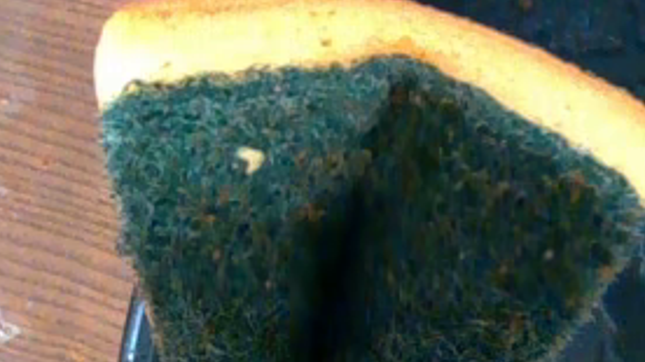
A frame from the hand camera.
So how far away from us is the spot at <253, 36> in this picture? 72 mm.
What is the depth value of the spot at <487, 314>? 71 mm from the camera.
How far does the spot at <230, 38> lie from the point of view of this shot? Its depth is about 72 mm.
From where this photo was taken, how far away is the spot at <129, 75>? About 70 mm from the camera.
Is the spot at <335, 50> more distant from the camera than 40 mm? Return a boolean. true
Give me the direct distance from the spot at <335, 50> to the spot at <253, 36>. I get 8 mm.
